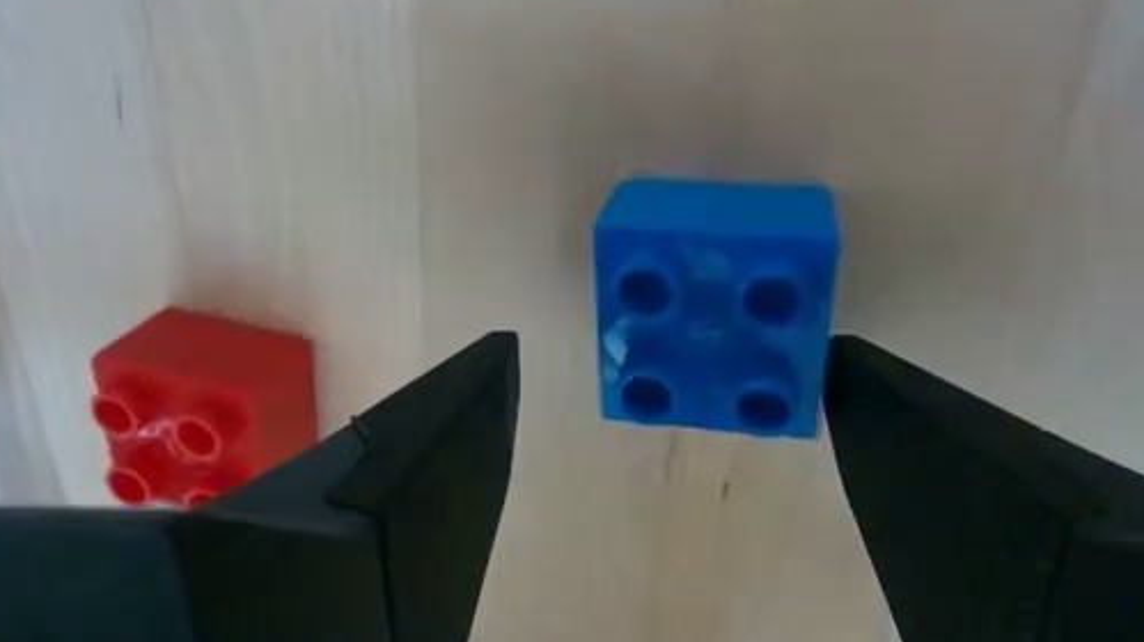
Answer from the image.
If this image loads line by line from the top down, which of the red block at (207, 379) or the blue block at (716, 248) appears on screen first?
[A] the blue block [B] the red block
Answer: A
If this photo were mirrored horizontally, which would appear on the left, the red block at (207, 379) or the blue block at (716, 248)?
[A] the blue block [B] the red block
Answer: A
As a shutter curtain closes across the frame starting from the right, which is hidden last, the red block at (207, 379) or the blue block at (716, 248)?
[A] the red block [B] the blue block
Answer: A
A scanner reads this picture one horizontal line at a time, beginning with the top line. Which of the blue block at (716, 248) or the red block at (207, 379) does it reach first?
[A] the blue block [B] the red block
Answer: A
